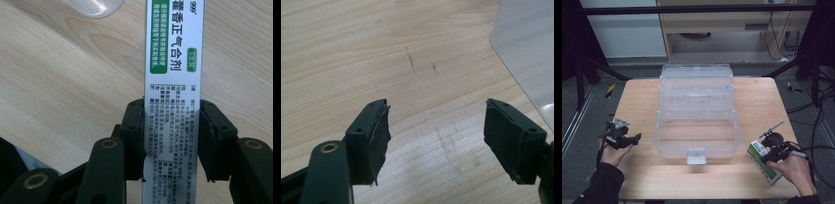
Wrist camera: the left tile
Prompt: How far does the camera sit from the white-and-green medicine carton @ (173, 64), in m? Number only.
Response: 0.090

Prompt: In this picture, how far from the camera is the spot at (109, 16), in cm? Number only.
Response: 18.2

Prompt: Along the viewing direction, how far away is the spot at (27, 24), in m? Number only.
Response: 0.190

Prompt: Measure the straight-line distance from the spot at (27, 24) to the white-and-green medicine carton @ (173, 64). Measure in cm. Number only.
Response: 16.9

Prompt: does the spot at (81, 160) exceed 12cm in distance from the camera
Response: Yes.

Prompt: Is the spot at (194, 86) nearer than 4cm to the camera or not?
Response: No.

